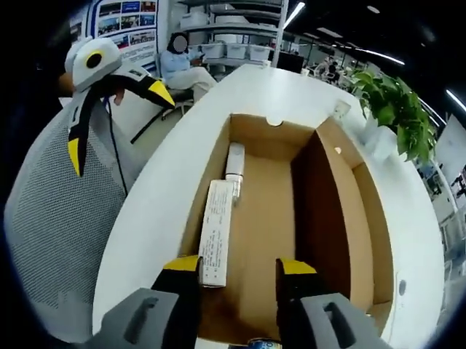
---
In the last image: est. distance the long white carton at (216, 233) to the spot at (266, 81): 32.8 inches.
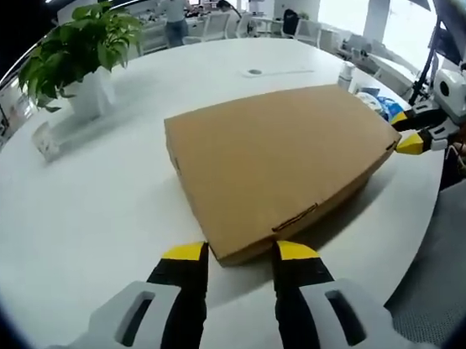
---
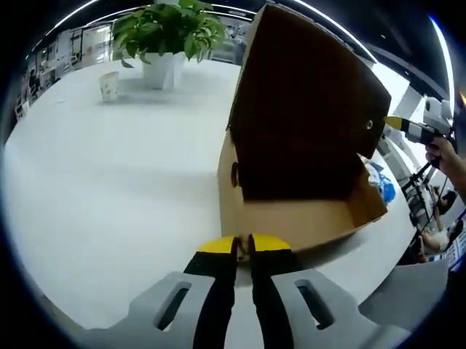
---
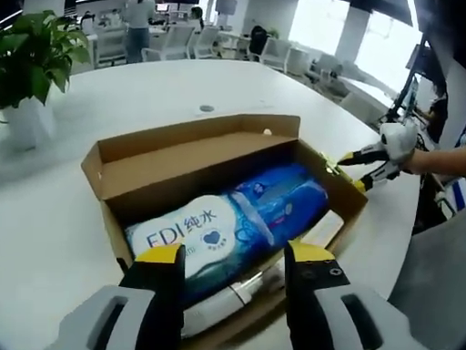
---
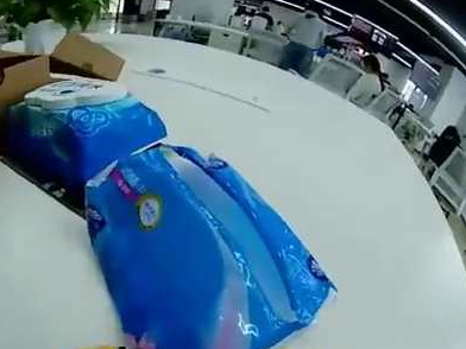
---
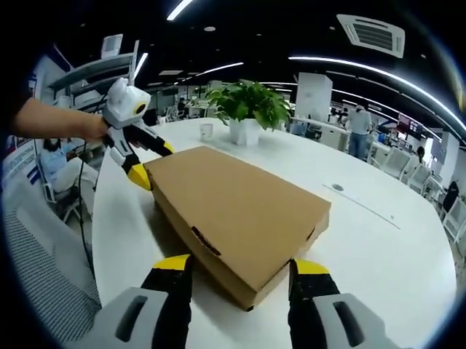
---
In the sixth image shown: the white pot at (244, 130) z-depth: 25.3 inches.
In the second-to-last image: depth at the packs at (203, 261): 3.9 inches.
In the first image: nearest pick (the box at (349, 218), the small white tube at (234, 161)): The box.
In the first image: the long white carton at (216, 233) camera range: 5.6 inches.
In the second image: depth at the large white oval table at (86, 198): 8.7 inches.
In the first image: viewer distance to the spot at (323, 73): 134.1 inches.
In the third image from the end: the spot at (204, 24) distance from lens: 80.8 inches.
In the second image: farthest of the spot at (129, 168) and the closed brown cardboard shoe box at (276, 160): The spot at (129, 168).
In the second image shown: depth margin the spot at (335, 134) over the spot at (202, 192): 1.6 inches.
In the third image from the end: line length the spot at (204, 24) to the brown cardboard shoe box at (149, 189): 110.6 inches.
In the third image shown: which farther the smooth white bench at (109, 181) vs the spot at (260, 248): The smooth white bench at (109, 181).
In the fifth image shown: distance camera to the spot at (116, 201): 5.0 inches.
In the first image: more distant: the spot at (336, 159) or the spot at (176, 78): The spot at (176, 78).
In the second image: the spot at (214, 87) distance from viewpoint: 16.2 inches.
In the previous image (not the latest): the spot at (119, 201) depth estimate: 4.9 inches.
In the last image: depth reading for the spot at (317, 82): 149.7 inches.
